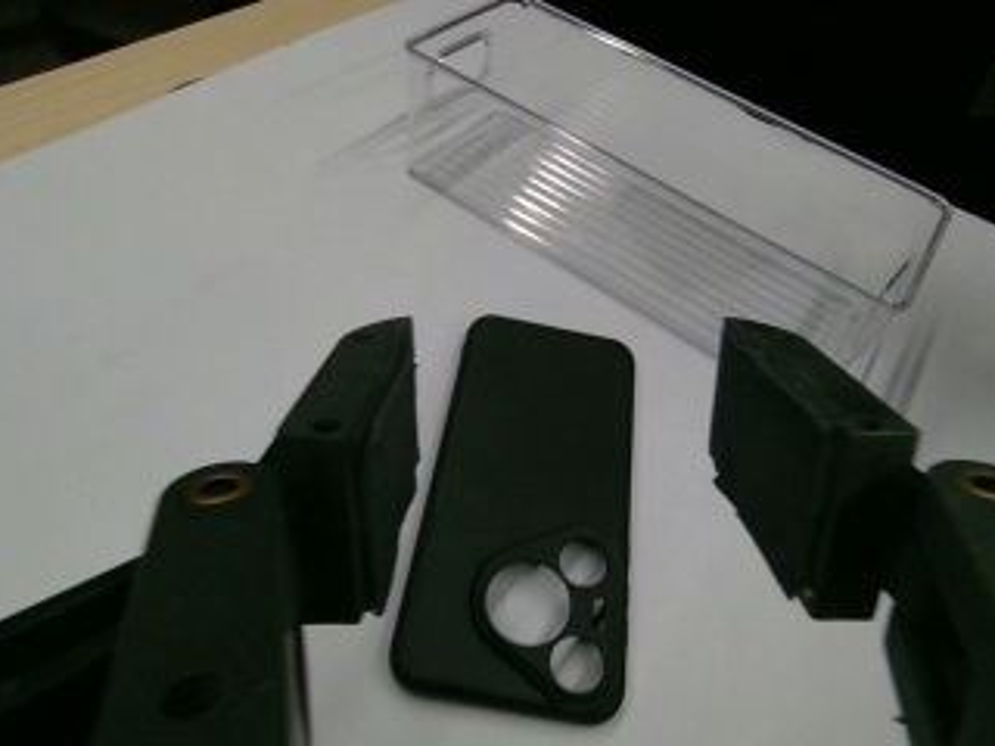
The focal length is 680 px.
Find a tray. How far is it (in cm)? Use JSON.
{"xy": [698, 203], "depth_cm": 28.4}
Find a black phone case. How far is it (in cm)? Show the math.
Location: (533, 470)
Opposite edges: (432, 500), (627, 536)
Size in the image = √((627 − 432)² + (536 − 500)²) = 198 px
Real size ≈ 7.5 cm
Distance from the camera = focal length × real size / size in the image = 680 × 7.5 / 198 = 25.8 cm
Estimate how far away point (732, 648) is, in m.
0.245
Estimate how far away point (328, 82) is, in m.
0.422
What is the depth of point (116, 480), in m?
0.246
